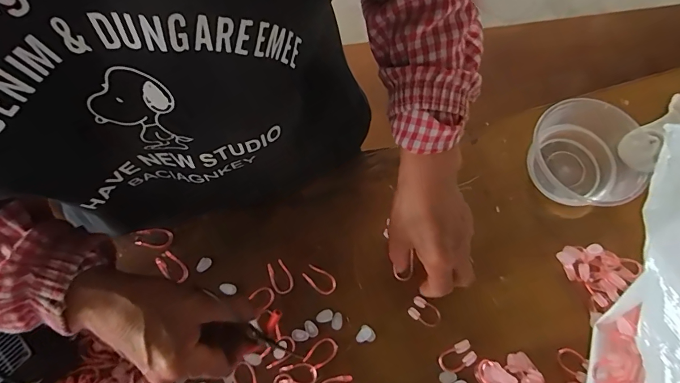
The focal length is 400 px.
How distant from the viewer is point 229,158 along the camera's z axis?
26.1 centimetres

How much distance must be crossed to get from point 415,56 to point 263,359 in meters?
0.319

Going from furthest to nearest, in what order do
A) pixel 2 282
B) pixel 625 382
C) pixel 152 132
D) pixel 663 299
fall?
pixel 625 382, pixel 663 299, pixel 2 282, pixel 152 132

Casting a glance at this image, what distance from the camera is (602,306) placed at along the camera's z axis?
1.331 ft

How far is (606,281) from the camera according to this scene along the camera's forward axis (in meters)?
0.410

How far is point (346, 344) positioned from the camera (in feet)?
1.333

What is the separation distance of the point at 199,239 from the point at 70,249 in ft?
0.544

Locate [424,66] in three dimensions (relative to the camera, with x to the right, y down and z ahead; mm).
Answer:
(65, -97, 308)

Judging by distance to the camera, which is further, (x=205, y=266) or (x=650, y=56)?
(x=650, y=56)

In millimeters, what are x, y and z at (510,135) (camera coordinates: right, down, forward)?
(198, -66, 462)

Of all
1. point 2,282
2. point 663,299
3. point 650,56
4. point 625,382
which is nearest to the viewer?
point 2,282

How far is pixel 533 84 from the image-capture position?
31.45 inches

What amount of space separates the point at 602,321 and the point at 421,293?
0.555ft

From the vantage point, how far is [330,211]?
0.439 metres

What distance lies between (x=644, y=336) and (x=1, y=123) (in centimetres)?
45.7

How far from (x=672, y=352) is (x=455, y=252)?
0.185 meters

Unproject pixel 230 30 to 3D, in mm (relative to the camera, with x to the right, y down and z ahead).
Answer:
(-48, -70, 173)

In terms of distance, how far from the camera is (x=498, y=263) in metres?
0.430

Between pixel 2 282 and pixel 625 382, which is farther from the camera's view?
pixel 625 382

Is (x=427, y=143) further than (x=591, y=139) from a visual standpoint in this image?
No

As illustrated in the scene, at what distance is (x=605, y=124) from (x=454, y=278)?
9.75 inches

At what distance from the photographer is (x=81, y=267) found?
275 millimetres

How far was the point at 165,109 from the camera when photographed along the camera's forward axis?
0.195 metres
